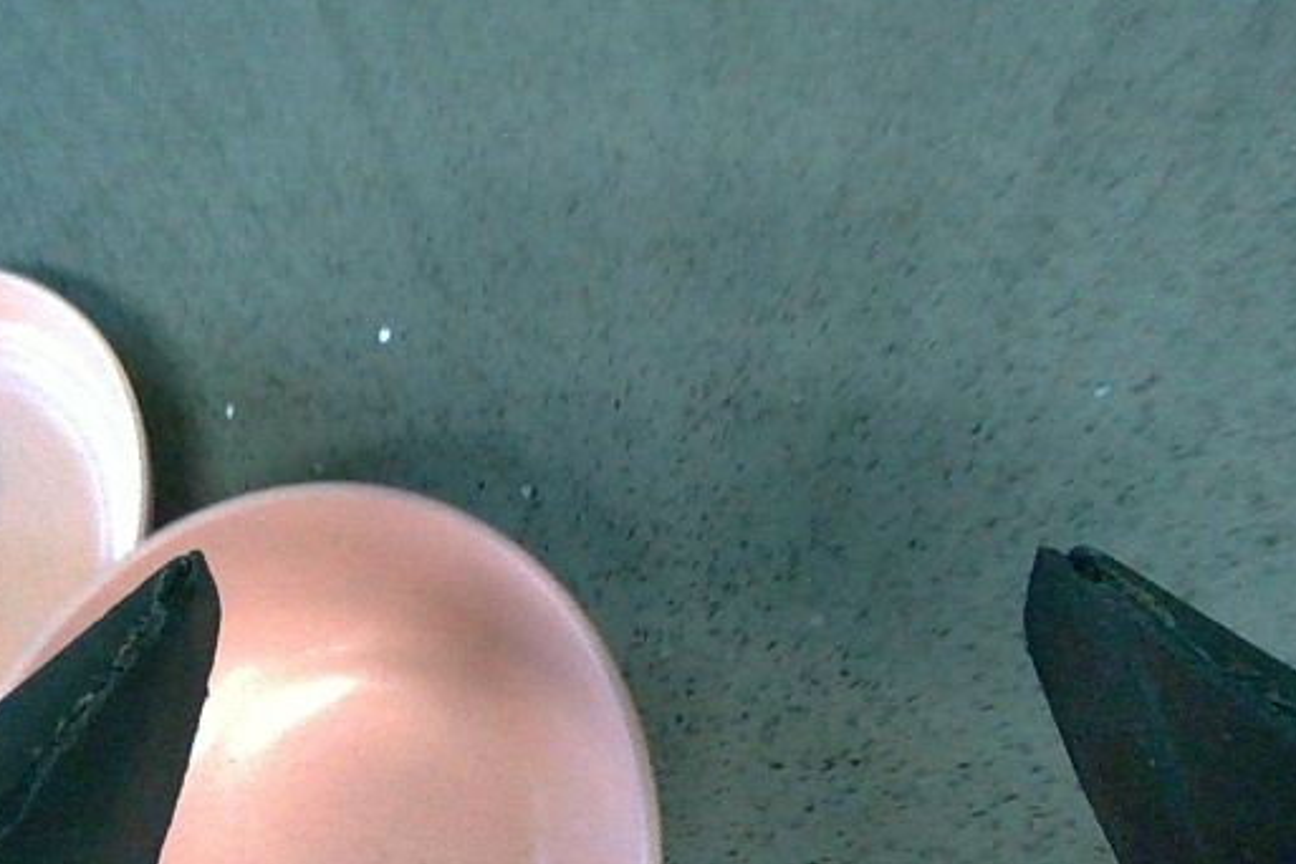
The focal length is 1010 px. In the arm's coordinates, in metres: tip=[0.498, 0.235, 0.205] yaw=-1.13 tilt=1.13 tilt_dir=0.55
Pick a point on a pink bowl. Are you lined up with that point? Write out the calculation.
Pink bowl: pixel (435, 746)
Going straight down, the gripper lands at: (689, 820)
Error right in the image: about -0.055 m
Error up in the image: about 0.016 m
Image right, in the arm's axes = (cos(yaw), sin(yaw)) = (cos(-1.13), sin(-1.13)) = (0.427, -0.904)
Image up, in the arm's axes = (-sin(yaw), cos(yaw)) = (0.904, 0.427)
Move = error right * image right + error up * image up = -0.055 * (0.427, -0.904) + 0.016 * (0.904, 0.427) = (-0.009, 0.057) m
New position = tip + move = (0.498, 0.235) + (-0.009, 0.057) = (0.489, 0.292) m
Length of the move = sqrt((-0.009)^2 + 0.057^2) = 0.058 m
Lined up (within 0.02 m)? 0.058 >= 0.02, so no
